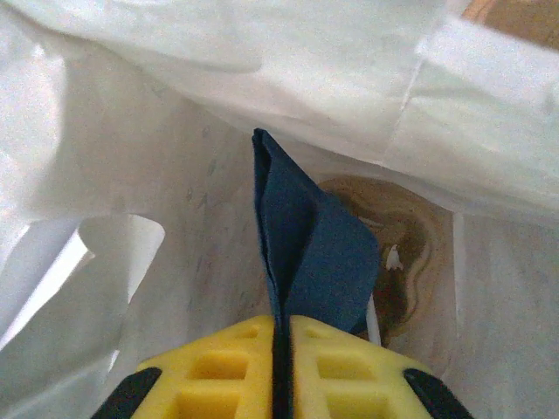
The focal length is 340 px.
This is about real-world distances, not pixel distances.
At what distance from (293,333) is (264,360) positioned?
0.013m

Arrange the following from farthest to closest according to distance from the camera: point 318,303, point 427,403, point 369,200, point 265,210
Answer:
point 369,200 > point 318,303 > point 265,210 > point 427,403

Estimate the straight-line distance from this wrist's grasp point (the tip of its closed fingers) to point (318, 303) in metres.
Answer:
0.027

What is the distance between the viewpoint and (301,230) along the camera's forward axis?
0.362ft

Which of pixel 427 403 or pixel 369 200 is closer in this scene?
pixel 427 403

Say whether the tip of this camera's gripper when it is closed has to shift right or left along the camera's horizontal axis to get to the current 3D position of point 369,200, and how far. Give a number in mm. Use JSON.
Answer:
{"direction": "right", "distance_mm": 64}

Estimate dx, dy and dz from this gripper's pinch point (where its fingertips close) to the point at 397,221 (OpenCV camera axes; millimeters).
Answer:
(86, -25, 155)

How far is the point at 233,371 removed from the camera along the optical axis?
0.073 m

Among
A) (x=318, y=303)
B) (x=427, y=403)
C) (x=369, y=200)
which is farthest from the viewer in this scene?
(x=369, y=200)

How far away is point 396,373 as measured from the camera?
0.063 meters

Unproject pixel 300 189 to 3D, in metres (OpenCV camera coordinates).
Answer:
(0.007, -0.006, 0.108)

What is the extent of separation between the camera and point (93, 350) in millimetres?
88

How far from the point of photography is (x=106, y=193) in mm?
79

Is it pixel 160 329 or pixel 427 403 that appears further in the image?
pixel 160 329

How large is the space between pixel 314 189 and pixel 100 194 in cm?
6.4

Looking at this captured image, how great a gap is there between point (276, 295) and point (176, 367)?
36 mm

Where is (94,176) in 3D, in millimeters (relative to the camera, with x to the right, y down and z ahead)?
(-40, -7, 75)

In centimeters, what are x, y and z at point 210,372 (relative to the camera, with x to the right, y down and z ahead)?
(-1.4, 3.4, 7.2)

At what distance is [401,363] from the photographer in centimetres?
6.6

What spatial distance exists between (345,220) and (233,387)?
3.26 inches

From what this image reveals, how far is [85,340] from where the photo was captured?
8.3 centimetres

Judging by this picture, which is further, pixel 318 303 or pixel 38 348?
pixel 318 303

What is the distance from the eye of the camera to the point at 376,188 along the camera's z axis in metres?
0.243

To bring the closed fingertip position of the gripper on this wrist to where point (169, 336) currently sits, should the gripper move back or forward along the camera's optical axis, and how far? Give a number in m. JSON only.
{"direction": "forward", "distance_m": 0.032}

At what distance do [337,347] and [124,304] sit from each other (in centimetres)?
6.0

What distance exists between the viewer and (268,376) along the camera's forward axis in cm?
6.2

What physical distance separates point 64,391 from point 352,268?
10.0cm
